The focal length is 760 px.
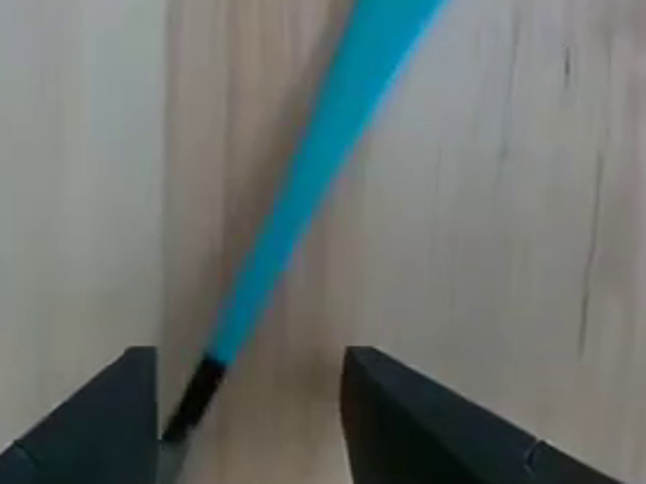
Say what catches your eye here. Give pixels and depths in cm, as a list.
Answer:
- teal handle (352, 99): 11.2 cm

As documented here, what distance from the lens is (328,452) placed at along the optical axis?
11.5 centimetres

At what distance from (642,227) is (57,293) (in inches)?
3.37

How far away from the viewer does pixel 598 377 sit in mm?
116

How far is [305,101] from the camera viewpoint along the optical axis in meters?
0.114

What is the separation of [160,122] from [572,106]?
59 millimetres

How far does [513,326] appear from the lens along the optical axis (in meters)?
0.116

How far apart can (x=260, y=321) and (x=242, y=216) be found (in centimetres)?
1.6

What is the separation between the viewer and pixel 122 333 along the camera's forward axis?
0.114 meters

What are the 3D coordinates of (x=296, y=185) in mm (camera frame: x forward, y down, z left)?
(112, -8, 4)

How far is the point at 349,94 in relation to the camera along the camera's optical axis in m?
0.112

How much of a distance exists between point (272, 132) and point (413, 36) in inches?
0.94

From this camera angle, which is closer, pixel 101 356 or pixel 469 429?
pixel 469 429

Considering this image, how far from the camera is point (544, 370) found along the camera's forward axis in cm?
11.6

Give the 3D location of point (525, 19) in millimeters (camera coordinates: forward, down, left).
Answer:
(115, -31, -28)

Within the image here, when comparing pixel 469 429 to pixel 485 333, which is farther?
pixel 485 333

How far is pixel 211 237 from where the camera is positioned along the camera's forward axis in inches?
4.49
